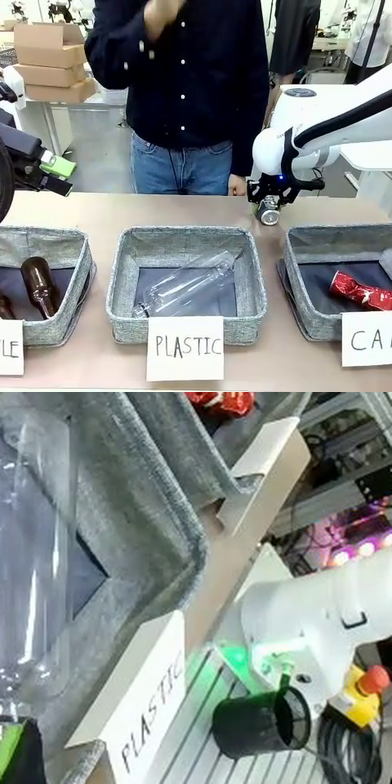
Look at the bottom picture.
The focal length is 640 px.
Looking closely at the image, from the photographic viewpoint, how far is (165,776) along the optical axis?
2.375 ft

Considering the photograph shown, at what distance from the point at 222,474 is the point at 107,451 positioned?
0.384 feet

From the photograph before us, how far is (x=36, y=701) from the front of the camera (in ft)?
1.491

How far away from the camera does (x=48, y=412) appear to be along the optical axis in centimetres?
49.1

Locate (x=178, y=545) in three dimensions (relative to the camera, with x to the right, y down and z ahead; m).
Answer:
(-0.014, -0.035, 0.529)

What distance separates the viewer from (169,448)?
0.569 metres

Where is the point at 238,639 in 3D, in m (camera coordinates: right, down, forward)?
(0.058, 0.070, 0.877)

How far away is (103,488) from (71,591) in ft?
0.290

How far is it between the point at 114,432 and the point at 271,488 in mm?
345

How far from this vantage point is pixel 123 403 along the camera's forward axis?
1.548ft

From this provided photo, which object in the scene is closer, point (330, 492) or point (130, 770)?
point (130, 770)

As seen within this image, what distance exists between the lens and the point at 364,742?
1009 mm

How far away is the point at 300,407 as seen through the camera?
725 millimetres

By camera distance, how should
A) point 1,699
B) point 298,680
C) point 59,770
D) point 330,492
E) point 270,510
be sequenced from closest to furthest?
point 59,770 < point 1,699 < point 270,510 < point 298,680 < point 330,492

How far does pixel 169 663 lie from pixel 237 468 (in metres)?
0.249

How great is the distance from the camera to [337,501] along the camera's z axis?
2.076 metres

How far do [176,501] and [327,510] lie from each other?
166.0 cm

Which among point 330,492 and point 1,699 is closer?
point 1,699

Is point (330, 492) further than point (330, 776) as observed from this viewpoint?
Yes

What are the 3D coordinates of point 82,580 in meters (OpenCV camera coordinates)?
(-0.093, -0.006, 0.523)

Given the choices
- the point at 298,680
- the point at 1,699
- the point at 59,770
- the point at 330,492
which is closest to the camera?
the point at 59,770

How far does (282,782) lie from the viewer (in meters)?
0.886

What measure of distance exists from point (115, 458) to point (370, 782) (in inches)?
29.65
